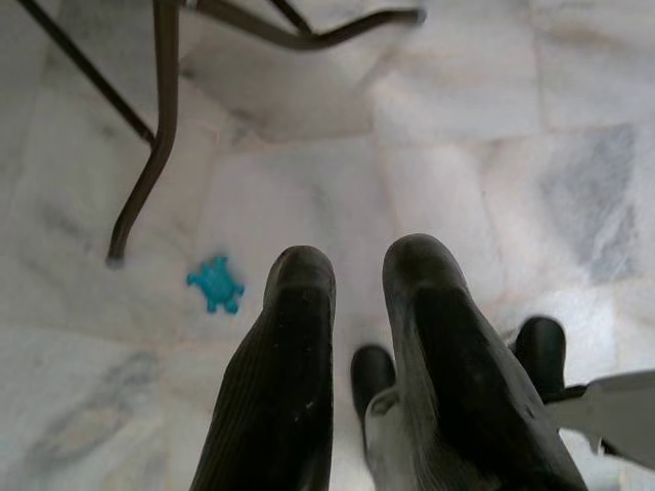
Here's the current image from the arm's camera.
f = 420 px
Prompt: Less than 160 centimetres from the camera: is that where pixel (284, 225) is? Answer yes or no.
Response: yes

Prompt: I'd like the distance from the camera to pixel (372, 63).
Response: 66 centimetres

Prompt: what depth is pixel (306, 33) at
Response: 53 centimetres

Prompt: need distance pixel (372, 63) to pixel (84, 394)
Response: 69 centimetres

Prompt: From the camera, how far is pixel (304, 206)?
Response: 65 centimetres

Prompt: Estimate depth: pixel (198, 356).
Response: 63 centimetres

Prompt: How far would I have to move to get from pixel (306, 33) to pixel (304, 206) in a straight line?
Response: 24 centimetres

